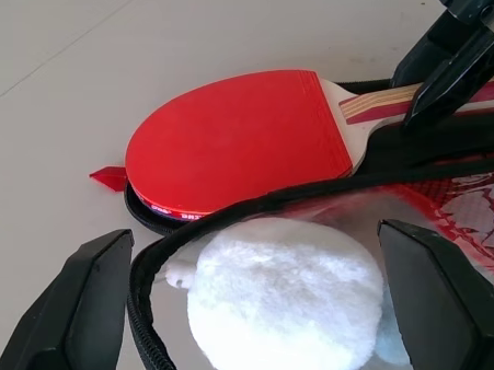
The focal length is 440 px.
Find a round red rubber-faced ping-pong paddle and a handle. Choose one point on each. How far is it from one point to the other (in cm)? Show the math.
Round red rubber-faced ping-pong paddle: at (243, 137), depth ≈ 30.5 cm
Handle: at (392, 102), depth ≈ 30.1 cm
Difference across the image ≈ 10.6 cm
Depth difference = 30.5 − 30.1 = 0.4 cm
Total distance = √(difference across the image² + depth difference²) = √(10.6² + 0.4²) = 10.6 cm
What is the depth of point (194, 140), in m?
0.31
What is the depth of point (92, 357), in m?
0.09
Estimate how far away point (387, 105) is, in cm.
30.1
